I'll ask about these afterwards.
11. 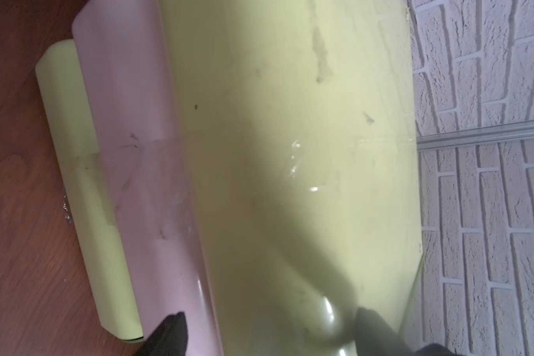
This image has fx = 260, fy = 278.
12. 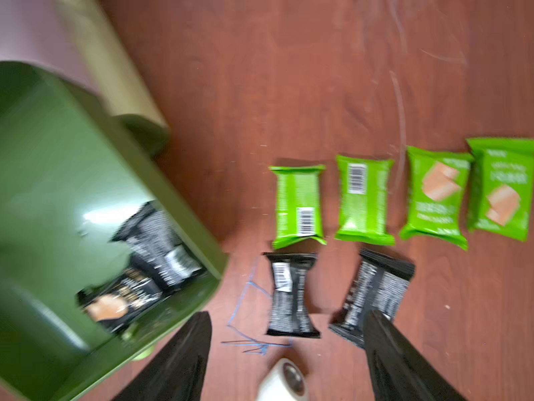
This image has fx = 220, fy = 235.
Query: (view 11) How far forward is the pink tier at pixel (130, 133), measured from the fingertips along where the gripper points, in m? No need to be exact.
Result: Roughly 0.06 m ahead of the tips.
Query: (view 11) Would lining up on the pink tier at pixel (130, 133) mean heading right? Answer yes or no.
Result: No.
